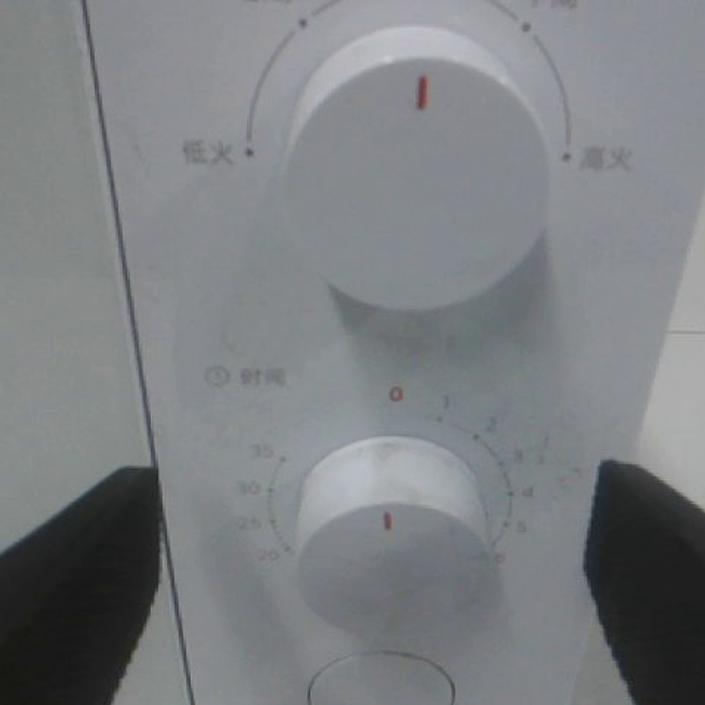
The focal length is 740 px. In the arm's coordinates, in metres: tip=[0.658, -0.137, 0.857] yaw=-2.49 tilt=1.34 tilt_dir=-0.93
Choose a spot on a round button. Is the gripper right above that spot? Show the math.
Round button: pixel (379, 688)
Where the gripper would land: (370, 598)
Offset right in the image: about 0.006 m
Offset up in the image: about 0.017 m (as if seen from straight overhead; perspective puts the point's pixel below the landing spot)
Image right, in the arm's axes = (cos(yaw), sin(yaw)) = (cos(-2.49), sin(-2.49)) = (-0.795, -0.606)
Image up, in the arm's axes = (-sin(yaw), cos(yaw)) = (0.606, -0.795)
Move = offset right * image right + offset up * image up = 0.006 * (-0.795, -0.606) + 0.017 * (0.606, -0.795) = (0.006, -0.017) m
Goal = tip + move = (0.658, -0.137) + (0.006, -0.017) = (0.664, -0.154) m
Length of the move = sqrt(0.006^2 + (-0.017)^2) = 0.018 m
Lined up (within 0.02 m)? 0.018 < 0.02, so yes
